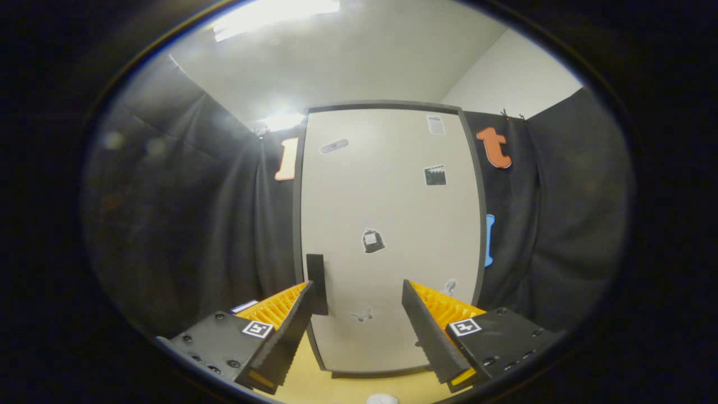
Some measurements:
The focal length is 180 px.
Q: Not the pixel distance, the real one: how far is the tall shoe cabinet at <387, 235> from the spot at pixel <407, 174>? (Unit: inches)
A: approx. 5.3 inches
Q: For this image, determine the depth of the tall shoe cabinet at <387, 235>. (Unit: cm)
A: approx. 32.2 centimetres
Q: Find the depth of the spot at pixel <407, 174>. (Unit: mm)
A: approx. 333 millimetres
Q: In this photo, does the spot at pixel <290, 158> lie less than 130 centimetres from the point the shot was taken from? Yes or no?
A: yes
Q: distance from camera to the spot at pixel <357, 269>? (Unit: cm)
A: approx. 31.7 centimetres
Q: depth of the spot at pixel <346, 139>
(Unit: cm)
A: approx. 34.4 centimetres
